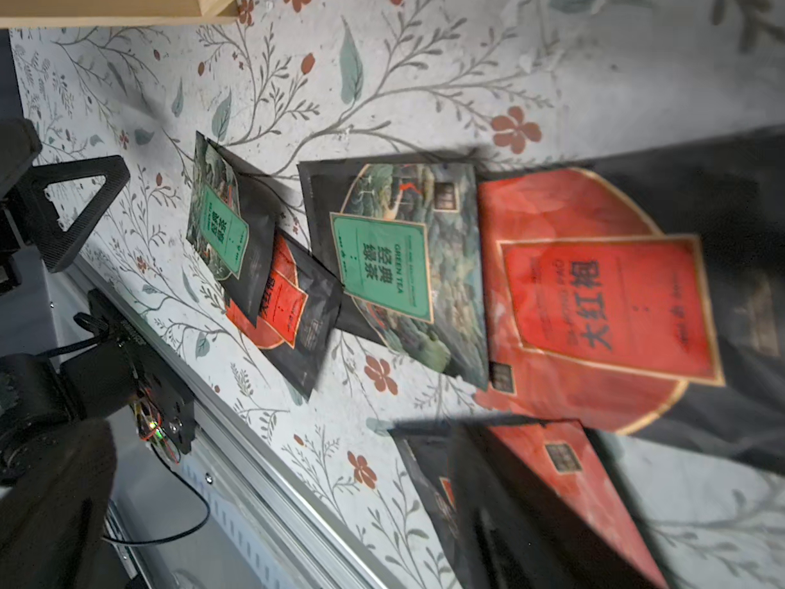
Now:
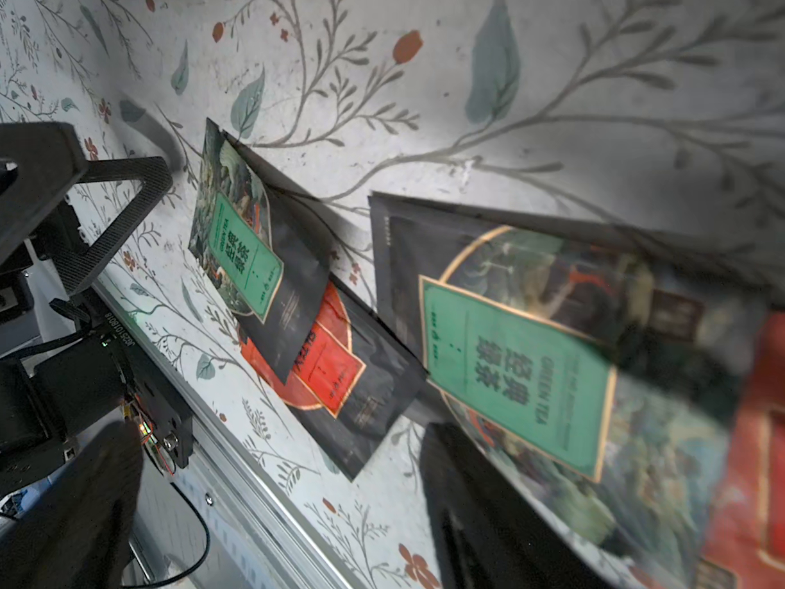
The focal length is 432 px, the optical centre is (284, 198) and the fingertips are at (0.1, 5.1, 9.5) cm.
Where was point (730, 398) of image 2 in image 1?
[477, 239]
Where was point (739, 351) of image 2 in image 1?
[472, 207]
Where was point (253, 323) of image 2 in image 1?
[231, 282]
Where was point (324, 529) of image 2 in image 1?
[297, 466]
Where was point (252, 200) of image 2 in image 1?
[226, 183]
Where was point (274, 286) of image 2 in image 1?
[243, 246]
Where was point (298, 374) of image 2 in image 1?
[265, 317]
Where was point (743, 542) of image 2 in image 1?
[511, 341]
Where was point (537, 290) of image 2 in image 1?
[386, 202]
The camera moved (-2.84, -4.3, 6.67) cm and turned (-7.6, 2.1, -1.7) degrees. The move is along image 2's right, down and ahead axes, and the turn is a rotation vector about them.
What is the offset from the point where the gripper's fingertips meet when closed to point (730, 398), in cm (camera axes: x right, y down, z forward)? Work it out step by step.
In image 1: (477, 239)
Lens distortion: small
Without the rotation = (477, 239) rotated by (7.6, -2.1, 1.7) degrees = (457, 187)
Disparity in x = 457 - 730 = -273 px
Pixels from centre = 457 - 284 = 173 px
Depth = (focal length × move right - pixels from centre × move ahead) / disparity = (432 × (-2.84) - 173 × 6.67) / (-273) = (-1226.88 - 1153.91) / (-273) = -2380.79 / (-273) = 8.7 cm
Right of the camera ≈ 9.0 cm
Down from the camera ≈ 3.8 cm
From the fingertips = (right, down, depth) - fingertips = (9.0, 3.8, 8.7) - (0.1, 5.1, 9.5) = (8.9, -1.3, -0.8) cm
Would the fingertips close on that exact spot? no
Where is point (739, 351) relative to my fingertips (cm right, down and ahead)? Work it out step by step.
In image 1: (472, 207)
Lens distortion: small
Without the rotation = (472, 207) rotated by (7.6, -2.1, 1.7) degrees = (455, 155)
Disparity in x = 455 - 739 = -284 px
Pixels from centre = 455 - 284 = 171 px
Depth = (focal length × move right - pixels from centre × move ahead) / disparity = (432 × (-2.84) - 171 × 6.67) / (-284) = (-1226.88 - 1140.57) / (-284) = -2367.45 / (-284) = 8.3 cm
Right of the camera ≈ 8.7 cm
Down from the camera ≈ 2.8 cm
From the fingertips = (right, down, depth) - fingertips = (8.7, 2.8, 8.3) - (0.1, 5.1, 9.5) = (8.6, -2.3, -1.2) cm
Would the fingertips close on that exact spot? no
